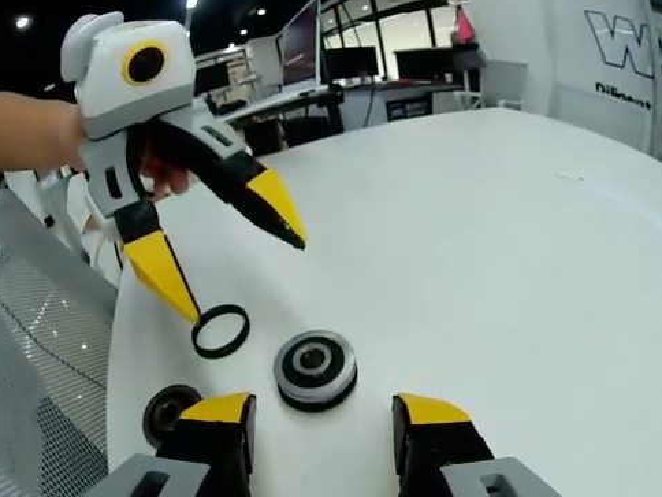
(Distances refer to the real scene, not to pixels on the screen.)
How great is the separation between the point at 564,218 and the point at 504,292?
0.150 m

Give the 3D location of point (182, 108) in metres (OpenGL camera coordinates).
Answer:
(-0.101, 0.096, -0.162)

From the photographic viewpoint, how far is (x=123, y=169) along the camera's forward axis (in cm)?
12.4

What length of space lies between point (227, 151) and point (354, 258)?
127mm

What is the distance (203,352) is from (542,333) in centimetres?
21.7

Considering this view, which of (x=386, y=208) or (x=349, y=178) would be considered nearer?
(x=386, y=208)

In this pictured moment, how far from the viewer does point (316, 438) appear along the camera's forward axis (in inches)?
4.63

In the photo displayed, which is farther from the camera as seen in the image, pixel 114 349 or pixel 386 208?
pixel 386 208

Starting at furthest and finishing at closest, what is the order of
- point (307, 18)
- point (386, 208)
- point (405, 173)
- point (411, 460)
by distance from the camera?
1. point (307, 18)
2. point (405, 173)
3. point (386, 208)
4. point (411, 460)

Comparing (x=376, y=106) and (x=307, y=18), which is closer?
(x=307, y=18)

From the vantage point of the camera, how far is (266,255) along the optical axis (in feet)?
0.838

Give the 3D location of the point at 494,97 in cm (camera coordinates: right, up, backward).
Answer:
(129.3, 118.9, -179.4)

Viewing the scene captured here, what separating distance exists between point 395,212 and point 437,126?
1.406 feet

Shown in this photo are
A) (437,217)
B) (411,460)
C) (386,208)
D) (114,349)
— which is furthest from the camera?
(386,208)

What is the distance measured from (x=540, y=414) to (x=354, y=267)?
165mm

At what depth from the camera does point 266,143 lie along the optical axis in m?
2.844

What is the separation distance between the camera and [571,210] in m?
0.239

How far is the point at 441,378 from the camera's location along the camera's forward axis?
0.133 metres

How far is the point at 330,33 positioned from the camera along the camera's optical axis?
3.455m

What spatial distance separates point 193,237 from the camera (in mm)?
314

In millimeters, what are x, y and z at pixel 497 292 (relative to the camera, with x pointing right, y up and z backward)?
(114, -30, -174)

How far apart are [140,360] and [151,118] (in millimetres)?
171

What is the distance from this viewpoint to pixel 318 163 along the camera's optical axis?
453mm
